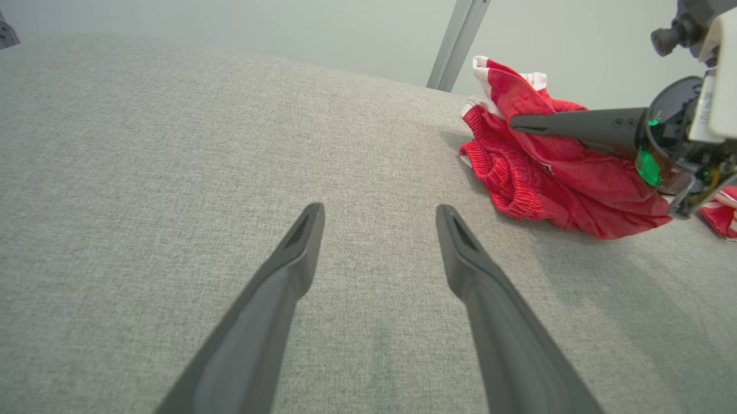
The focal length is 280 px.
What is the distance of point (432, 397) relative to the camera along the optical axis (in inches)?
5.32

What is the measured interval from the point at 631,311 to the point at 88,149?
0.399 metres

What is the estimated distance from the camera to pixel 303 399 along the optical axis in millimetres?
123

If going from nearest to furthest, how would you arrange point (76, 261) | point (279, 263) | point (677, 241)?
point (279, 263)
point (76, 261)
point (677, 241)

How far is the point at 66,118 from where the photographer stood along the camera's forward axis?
0.654 ft

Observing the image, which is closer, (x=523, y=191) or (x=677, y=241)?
(x=523, y=191)

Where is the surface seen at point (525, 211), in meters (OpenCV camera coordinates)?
(0.118, 0.011, 0.207)

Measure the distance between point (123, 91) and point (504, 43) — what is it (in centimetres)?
75.2

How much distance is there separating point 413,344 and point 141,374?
126mm

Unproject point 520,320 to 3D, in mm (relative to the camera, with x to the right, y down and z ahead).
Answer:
(34, 28, 62)

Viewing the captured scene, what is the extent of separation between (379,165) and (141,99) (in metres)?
0.213

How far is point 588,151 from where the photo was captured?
0.192 m

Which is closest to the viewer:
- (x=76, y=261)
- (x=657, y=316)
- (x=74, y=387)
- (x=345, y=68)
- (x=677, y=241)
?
(x=74, y=387)

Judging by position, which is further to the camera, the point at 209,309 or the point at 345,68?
the point at 345,68

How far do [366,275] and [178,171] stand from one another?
0.472 feet

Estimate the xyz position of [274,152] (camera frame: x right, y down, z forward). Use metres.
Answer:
(-0.074, -0.036, 0.219)

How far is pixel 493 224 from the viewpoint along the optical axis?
216 mm

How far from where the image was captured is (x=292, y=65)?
0.365 metres

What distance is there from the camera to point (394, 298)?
161 mm

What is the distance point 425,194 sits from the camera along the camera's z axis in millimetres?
223

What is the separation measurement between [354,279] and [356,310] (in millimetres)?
17

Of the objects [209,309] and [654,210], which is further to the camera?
[654,210]

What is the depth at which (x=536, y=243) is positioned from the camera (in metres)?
0.214
